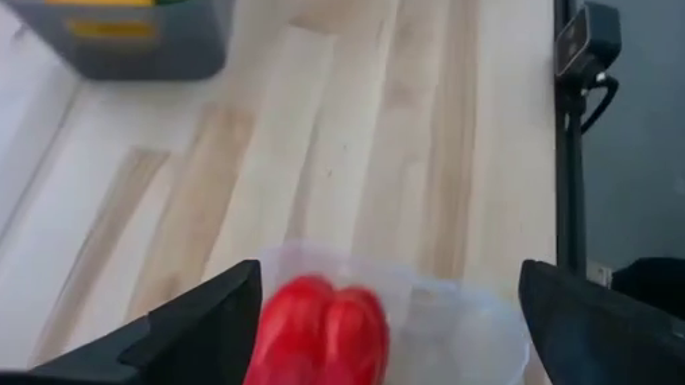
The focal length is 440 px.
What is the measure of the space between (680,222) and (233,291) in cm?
148.4

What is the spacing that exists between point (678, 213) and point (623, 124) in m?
0.308

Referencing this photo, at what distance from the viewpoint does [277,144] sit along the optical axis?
1.089ft

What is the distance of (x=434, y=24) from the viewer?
387mm

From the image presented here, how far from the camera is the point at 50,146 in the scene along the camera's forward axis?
1.072 ft

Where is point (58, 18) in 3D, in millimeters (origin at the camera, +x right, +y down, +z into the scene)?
(-184, -113, 288)

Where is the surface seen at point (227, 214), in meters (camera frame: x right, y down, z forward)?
(-0.081, 0.016, 0.308)

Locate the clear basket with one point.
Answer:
[459,341]

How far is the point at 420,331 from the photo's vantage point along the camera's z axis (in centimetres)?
27.8

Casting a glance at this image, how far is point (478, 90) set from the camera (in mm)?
358

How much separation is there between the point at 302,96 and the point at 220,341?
0.289m

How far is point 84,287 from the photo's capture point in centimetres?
28.4

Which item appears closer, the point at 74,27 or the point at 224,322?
the point at 224,322

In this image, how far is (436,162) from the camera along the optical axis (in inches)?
12.98

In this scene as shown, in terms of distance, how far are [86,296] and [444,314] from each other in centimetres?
23.2

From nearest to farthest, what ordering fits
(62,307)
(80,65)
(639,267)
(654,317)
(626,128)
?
(654,317), (62,307), (80,65), (639,267), (626,128)

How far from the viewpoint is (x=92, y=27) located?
29.7 cm

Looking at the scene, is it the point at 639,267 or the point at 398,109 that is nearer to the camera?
the point at 398,109
